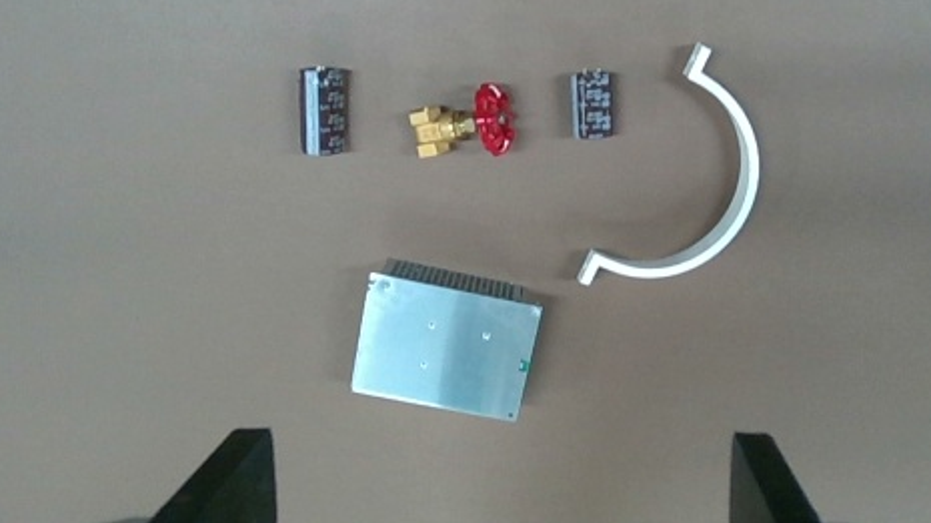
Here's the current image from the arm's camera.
(1) How big is the sideways gap from the hand to the white curved plastic clip at (711,243), and which way?
Solution: Right 13.1 centimetres
(2) What is the Euclidean distance from the gripper fingertips to the silver metal box at (449,337)?
Solution: Approximately 42.7 centimetres
